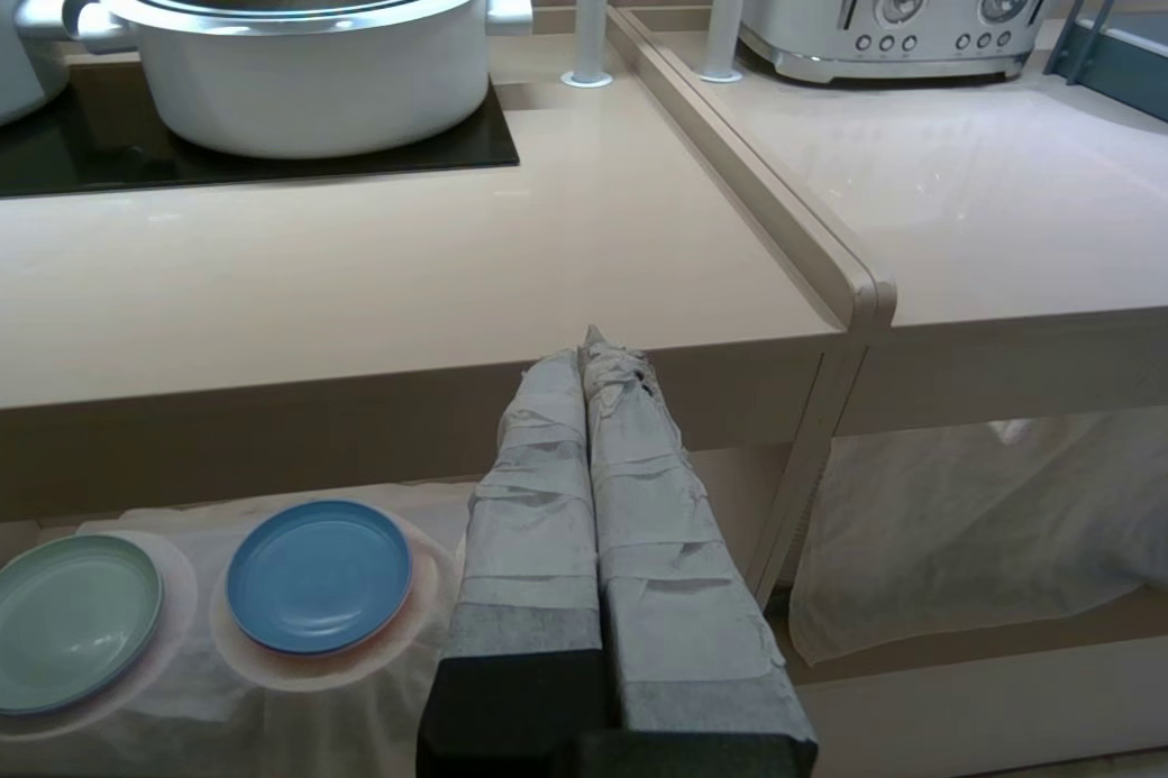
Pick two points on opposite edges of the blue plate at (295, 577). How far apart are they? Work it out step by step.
Real size ≈ 19.2 cm
Edge pixels: (227, 577), (410, 577)
Apparent size = 410 − 227 = 183 px
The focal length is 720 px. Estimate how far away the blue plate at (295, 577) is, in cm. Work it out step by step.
Depth = focal length × real size ÷ apparent size = 720 × 19.2 ÷ 183 = 75.5 cm
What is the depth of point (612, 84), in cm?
76.4
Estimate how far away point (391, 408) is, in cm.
41.6
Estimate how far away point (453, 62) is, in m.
0.612
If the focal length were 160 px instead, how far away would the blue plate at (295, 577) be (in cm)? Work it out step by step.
Depth = focal length × real size ÷ apparent size = 160 × 19.2 ÷ 183 = 16.8 cm
